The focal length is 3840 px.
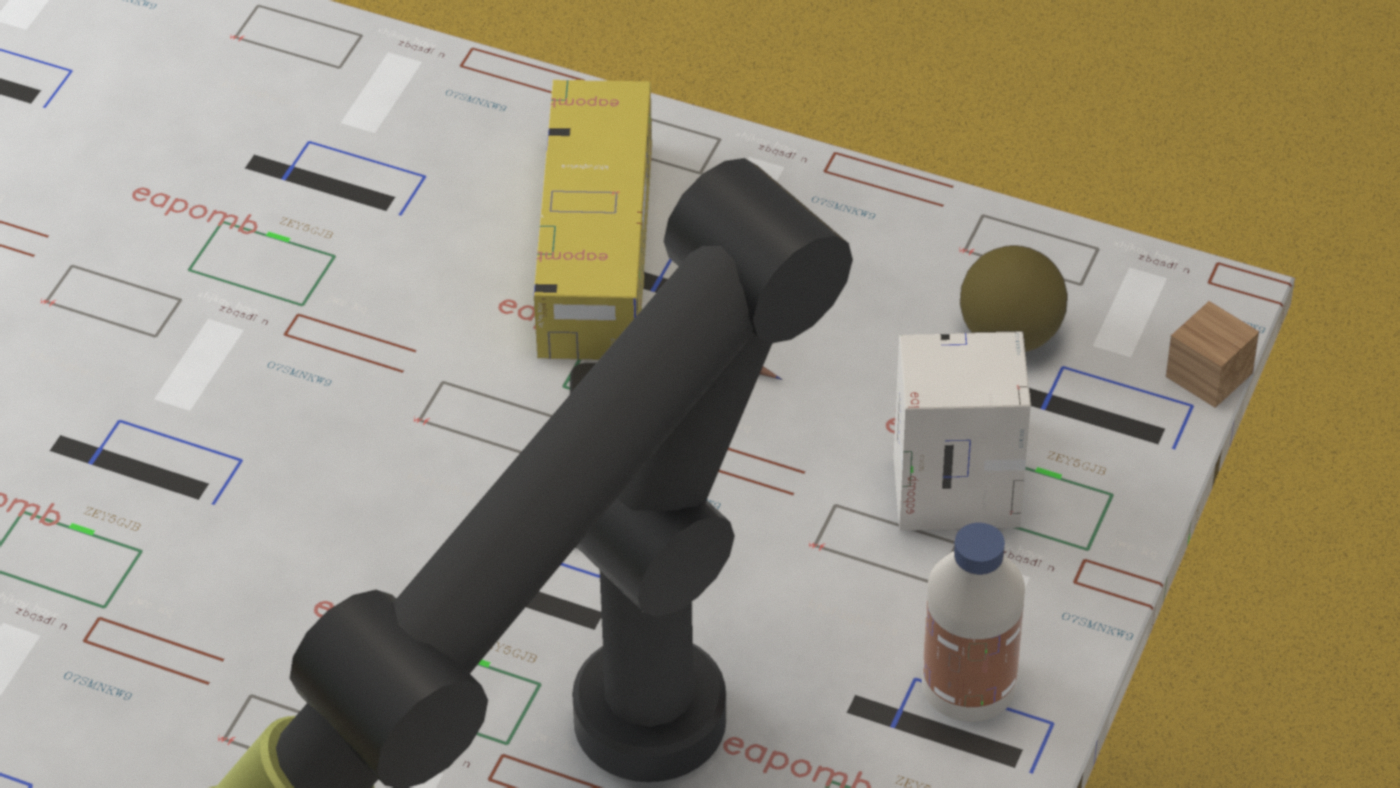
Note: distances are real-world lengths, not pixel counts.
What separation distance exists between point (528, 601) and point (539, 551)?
0.098ft

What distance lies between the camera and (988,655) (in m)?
2.339

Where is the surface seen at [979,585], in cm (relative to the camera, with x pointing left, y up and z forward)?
(-16.8, -11.5, 230.7)

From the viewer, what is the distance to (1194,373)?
2551mm

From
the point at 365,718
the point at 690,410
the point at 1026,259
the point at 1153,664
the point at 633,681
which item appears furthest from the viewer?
the point at 1153,664

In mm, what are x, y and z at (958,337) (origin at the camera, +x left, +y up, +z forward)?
(-164, 36, 2438)

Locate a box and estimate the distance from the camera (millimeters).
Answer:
[592, 216], 2590 millimeters

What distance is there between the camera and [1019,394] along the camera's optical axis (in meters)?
2.406

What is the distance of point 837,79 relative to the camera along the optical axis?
3.858 m

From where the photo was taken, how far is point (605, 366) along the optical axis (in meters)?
2.090

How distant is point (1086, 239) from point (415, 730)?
0.836 metres

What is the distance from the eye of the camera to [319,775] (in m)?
2.032

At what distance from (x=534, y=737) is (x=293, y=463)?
27.8cm

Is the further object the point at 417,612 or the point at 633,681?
the point at 633,681

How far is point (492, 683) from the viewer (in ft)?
7.913

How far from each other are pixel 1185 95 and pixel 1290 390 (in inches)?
15.68

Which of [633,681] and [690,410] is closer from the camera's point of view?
[690,410]

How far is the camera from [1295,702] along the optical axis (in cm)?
334.3
